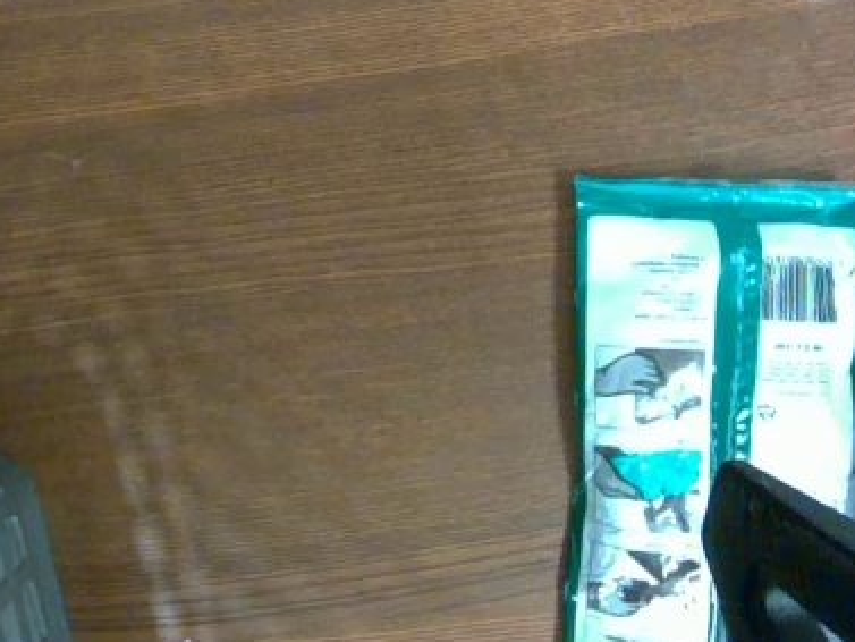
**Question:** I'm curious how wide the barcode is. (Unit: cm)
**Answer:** ~3.2 centimetres

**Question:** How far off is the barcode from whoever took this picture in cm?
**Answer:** ~34.4 centimetres

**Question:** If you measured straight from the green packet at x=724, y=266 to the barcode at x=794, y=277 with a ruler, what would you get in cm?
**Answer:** ~3.3 centimetres

